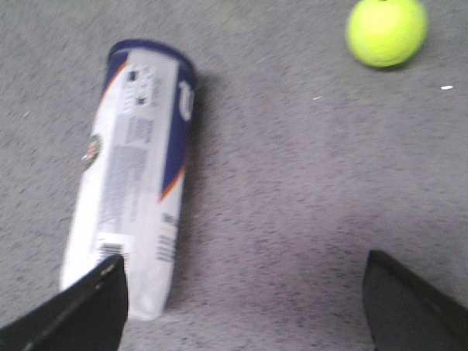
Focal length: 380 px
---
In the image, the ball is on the right.
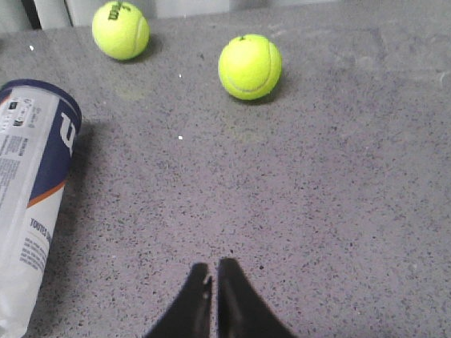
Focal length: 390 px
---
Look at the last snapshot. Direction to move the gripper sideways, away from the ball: right.
